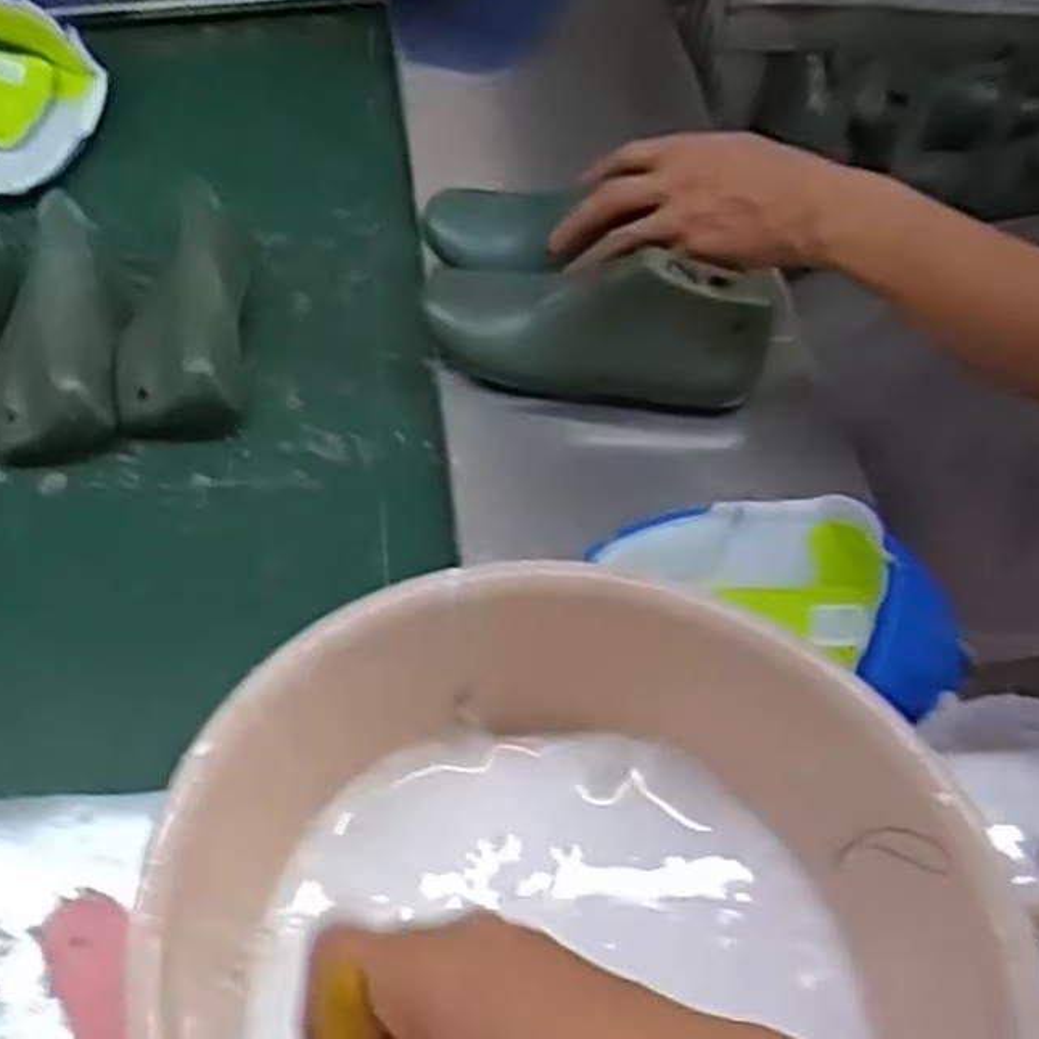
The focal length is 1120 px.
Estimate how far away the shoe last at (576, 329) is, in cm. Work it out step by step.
Endpoints: (420, 304), (773, 333)
Physical size ≈ 22.1 cm
Size in pixels = √((773 − 420)² + (333 − 304)²) = 354 px
Depth = focal length × physical size ÷ size in pixels = 1120 × 22.1 ÷ 354 = 69.9 cm
